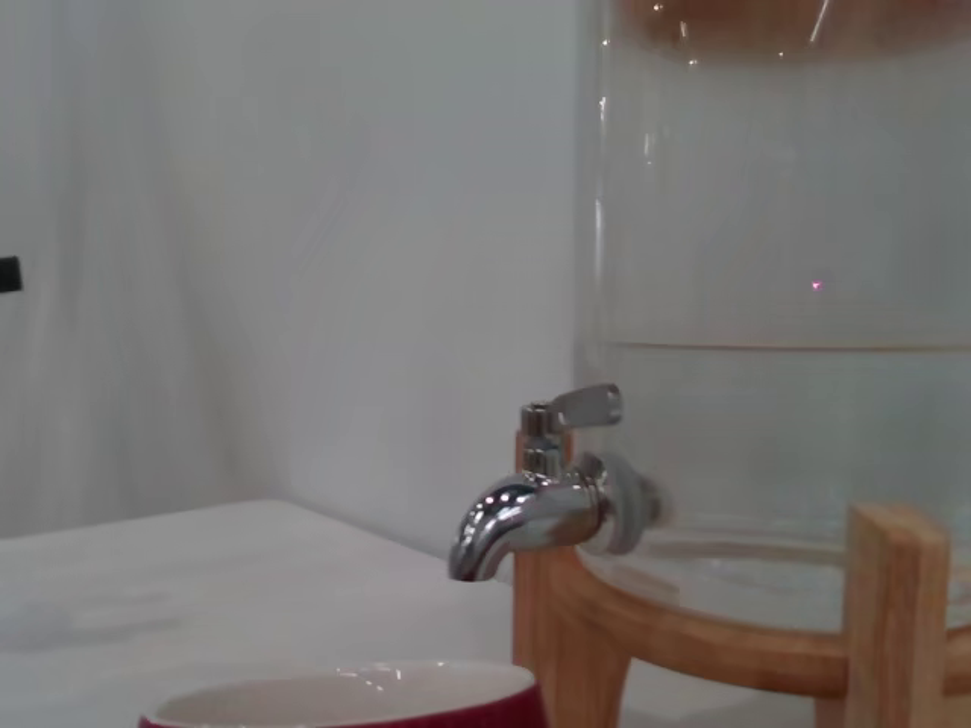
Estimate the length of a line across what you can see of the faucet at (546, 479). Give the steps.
Physical size ≈ 4.4 cm
Endpoints: (532, 404), (559, 545)
Apparent size = sqrt((559 - 532)^2 + (545 - 404)^2) = 144 px
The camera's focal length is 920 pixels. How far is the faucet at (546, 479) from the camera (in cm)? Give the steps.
Distance from the camera = focal length * physical size / apparent size = 920 * 4.4 / 144 = 28.1 cm
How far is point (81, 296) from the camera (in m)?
1.26
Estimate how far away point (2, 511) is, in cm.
167.0
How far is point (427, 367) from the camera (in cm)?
66.7
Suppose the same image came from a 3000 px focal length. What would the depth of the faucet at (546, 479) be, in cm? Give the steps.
Distance from the camera = focal length * physical size / apparent size = 3000 * 4.4 / 144 = 91.7 cm
